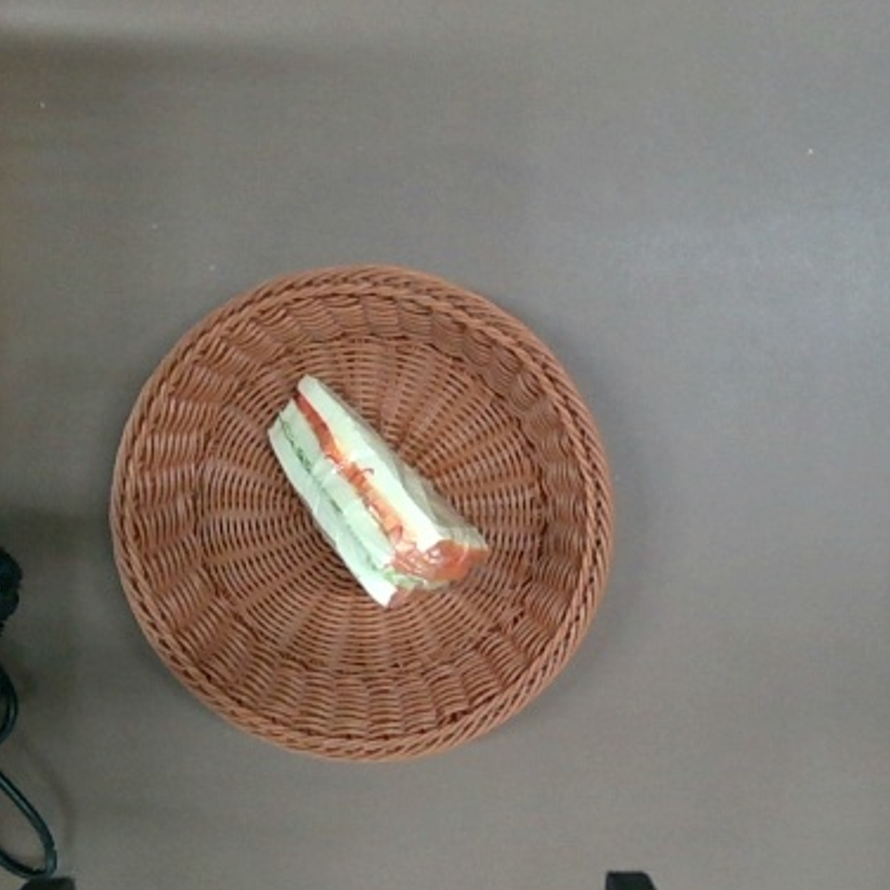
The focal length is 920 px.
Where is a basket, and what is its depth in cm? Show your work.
Location: (244, 602)
Opposite edges: (112, 512), (611, 512)
Size in the image = 611 - 112 = 499 px
True size ≈ 29.3 cm
Depth = focal length · true size / size in the image = 920 · 29.3 / 499 = 54.0 cm
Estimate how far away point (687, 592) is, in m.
0.601
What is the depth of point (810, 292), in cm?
57.0
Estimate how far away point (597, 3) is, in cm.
54.2
